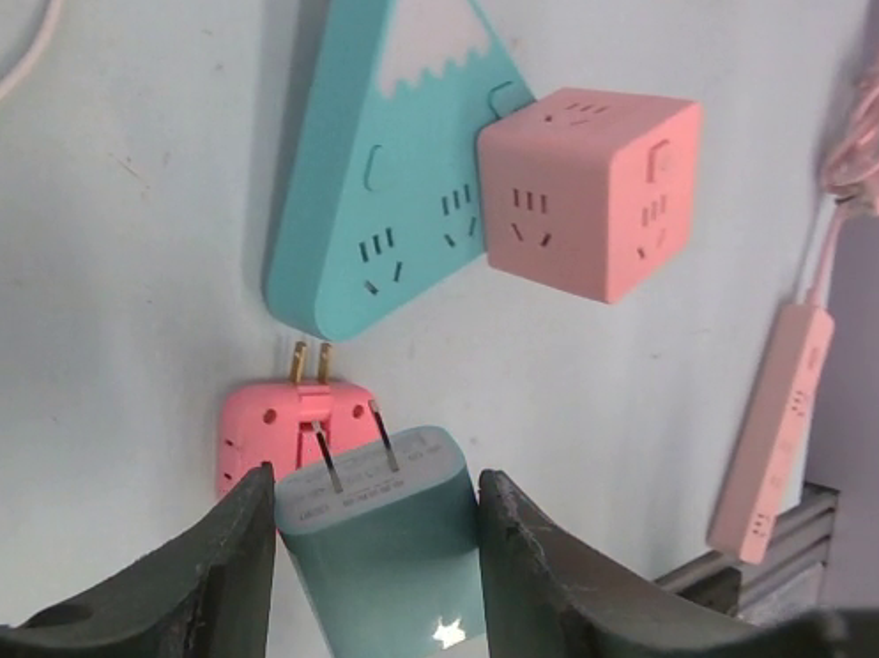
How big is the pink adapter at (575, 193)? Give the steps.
True size ≈ 8.3 cm
Edge pixels: (481, 185), (693, 204)
Size in pixels = √((693 − 481)² + (204 − 185)²) = 213 px
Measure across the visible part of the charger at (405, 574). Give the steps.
True size ≈ 5.0 cm
Edge pixels: (354, 451), (437, 652)
Size in pixels = √((437 − 354)² + (652 − 451)²) = 217 px
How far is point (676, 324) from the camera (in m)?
0.447
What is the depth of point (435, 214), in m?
0.262
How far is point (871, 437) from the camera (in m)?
0.656
